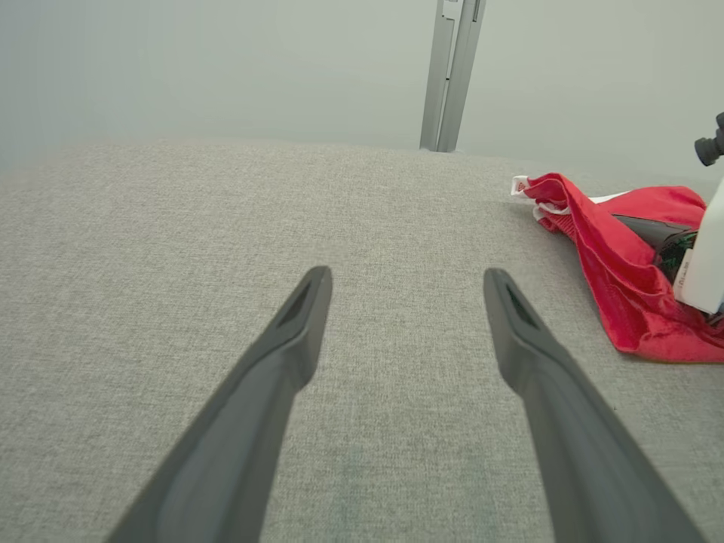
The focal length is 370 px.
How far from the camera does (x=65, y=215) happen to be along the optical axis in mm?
285

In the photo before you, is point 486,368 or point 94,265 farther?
point 94,265

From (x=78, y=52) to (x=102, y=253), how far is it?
0.62m

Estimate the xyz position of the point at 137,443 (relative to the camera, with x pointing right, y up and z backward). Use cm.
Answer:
(-9.5, -7.3, -16.3)

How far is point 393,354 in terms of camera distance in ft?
0.63

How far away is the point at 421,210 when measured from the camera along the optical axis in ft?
0.96

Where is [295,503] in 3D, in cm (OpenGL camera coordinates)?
(-2.6, -9.2, -14.8)

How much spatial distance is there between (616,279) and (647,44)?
64.4 cm

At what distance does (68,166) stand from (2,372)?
0.24m

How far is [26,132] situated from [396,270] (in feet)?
2.93

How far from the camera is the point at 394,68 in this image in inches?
24.75

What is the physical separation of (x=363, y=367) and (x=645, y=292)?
0.537 feet

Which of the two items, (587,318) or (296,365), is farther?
(587,318)

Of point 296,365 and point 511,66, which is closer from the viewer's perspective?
point 296,365

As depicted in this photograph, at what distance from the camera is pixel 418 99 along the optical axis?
0.66m

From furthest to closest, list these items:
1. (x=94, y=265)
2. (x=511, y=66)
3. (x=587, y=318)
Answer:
(x=511, y=66), (x=94, y=265), (x=587, y=318)

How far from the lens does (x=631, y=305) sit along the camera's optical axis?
19.5 centimetres

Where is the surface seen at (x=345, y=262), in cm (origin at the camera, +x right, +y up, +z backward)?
(-1.0, 0.6, -24.3)

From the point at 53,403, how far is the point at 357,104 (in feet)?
2.09

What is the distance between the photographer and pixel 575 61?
0.59 m

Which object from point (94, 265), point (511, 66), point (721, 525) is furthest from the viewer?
point (511, 66)

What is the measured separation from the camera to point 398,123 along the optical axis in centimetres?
69.3

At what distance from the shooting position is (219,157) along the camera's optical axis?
1.193ft
